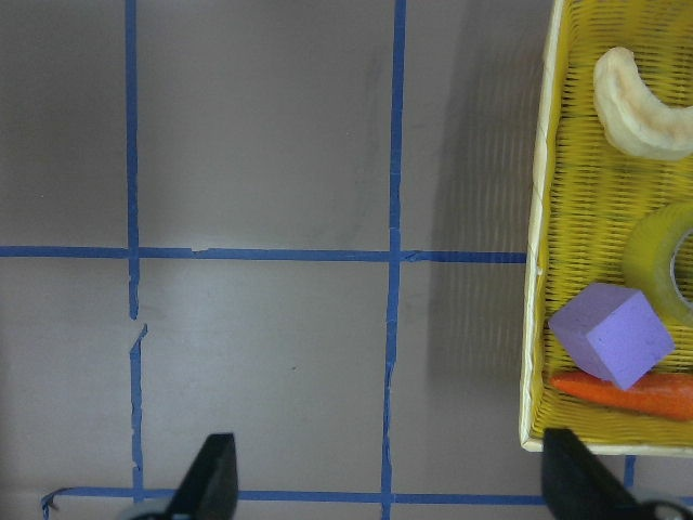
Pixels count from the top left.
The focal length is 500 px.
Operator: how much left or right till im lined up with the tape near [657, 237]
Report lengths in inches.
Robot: Taken left-right from the claw, the tape near [657, 237] is located 10 inches right.
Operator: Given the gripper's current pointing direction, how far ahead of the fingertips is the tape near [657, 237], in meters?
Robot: Only counting the approach direction, the tape near [657, 237] is forward of the fingertip plane by 0.27 meters.
